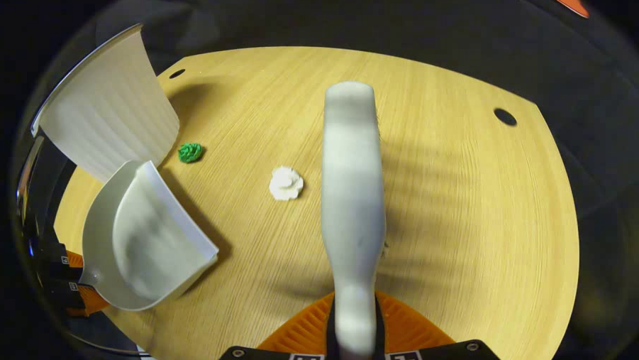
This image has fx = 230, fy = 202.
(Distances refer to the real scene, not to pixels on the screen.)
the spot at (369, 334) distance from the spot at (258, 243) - 14.9 cm
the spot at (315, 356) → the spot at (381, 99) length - 33.2 cm
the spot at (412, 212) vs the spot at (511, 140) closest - the spot at (412, 212)
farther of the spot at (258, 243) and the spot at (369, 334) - the spot at (258, 243)
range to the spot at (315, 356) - 6.3 cm
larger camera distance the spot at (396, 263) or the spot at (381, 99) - the spot at (381, 99)
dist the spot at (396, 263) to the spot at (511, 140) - 28.2 cm
